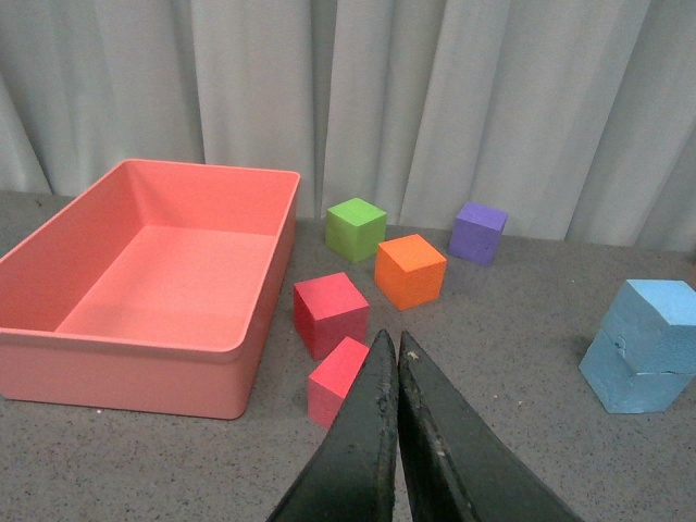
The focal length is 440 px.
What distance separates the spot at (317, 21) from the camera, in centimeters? 55.2 centimeters
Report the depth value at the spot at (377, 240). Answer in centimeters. 61.4 centimeters
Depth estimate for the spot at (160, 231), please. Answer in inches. 25.0 inches
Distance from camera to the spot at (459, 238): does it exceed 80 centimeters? No
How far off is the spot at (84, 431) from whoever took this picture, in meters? 0.371 meters
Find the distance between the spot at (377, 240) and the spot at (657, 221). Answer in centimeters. 45.0 centimeters
